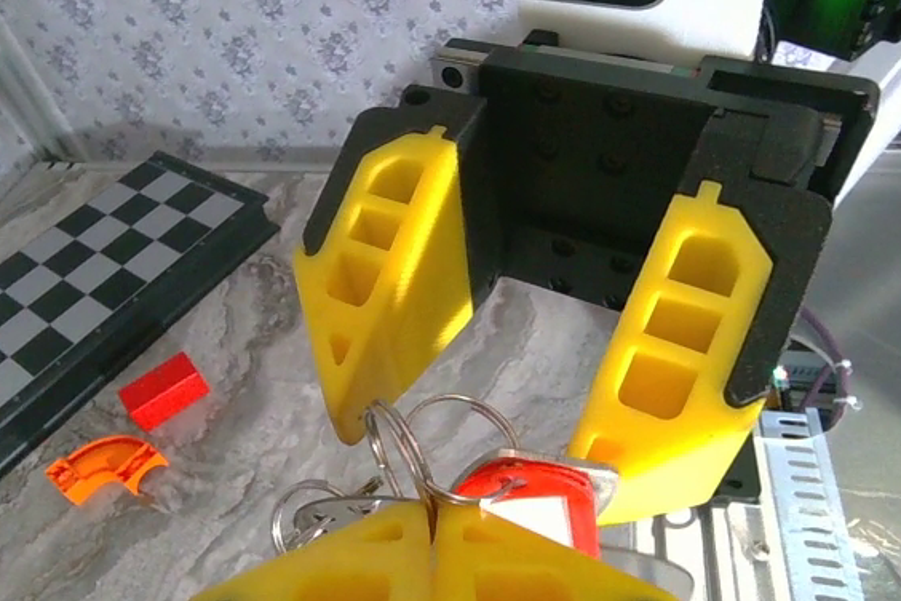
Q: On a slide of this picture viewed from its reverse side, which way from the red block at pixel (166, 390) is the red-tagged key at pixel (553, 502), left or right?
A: left
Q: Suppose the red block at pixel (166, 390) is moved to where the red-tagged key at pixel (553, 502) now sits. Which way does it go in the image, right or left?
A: right
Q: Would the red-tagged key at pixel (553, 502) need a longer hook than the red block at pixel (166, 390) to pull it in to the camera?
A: no
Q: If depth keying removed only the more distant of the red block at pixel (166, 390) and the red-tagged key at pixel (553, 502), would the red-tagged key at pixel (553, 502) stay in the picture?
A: yes
